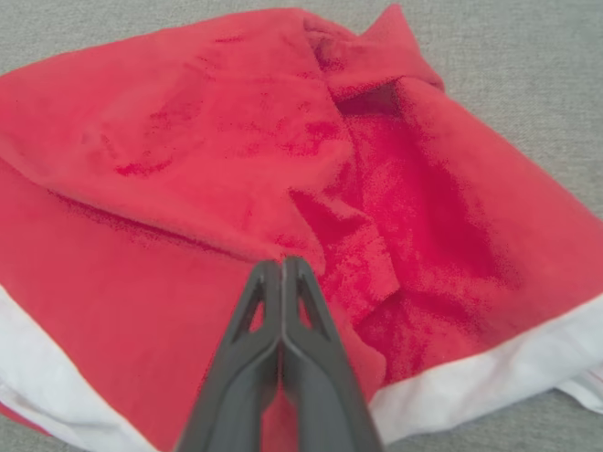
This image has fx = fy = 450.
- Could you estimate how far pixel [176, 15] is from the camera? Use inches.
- In camera coordinates, pixel [176, 15] has a depth of 9.2 in.
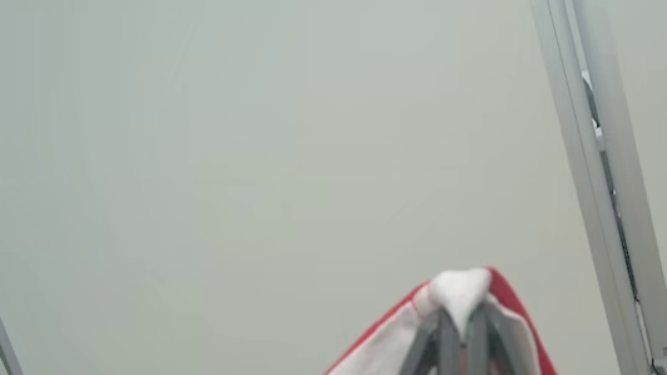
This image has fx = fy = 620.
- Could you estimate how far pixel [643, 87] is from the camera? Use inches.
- In camera coordinates, pixel [643, 87] has a depth of 23.8 in.
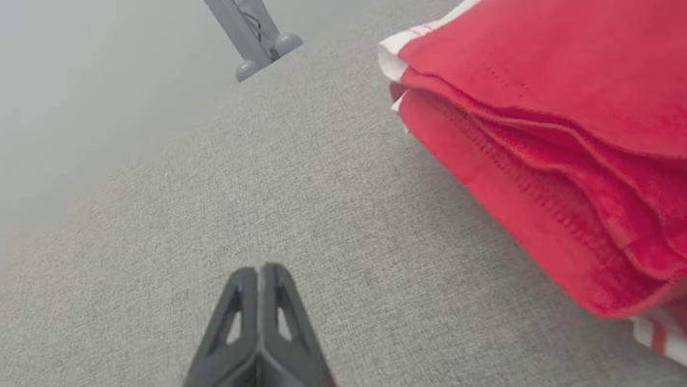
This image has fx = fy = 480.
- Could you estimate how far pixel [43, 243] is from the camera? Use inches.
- In camera coordinates, pixel [43, 243] has a depth of 14.6 in.
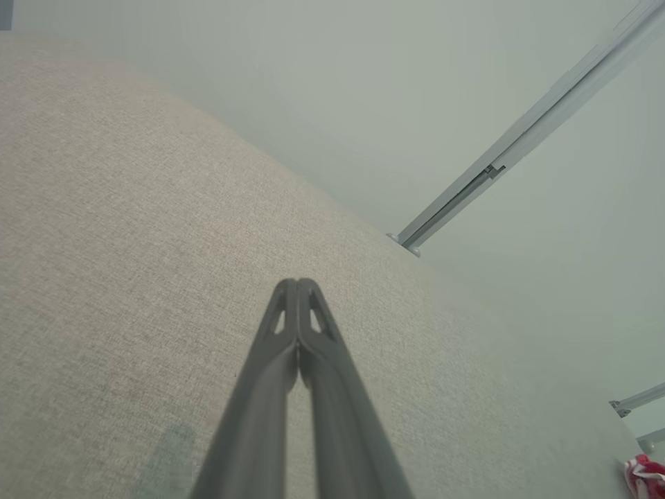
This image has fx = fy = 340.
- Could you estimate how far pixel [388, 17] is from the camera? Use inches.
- In camera coordinates, pixel [388, 17] has a depth of 22.5 in.
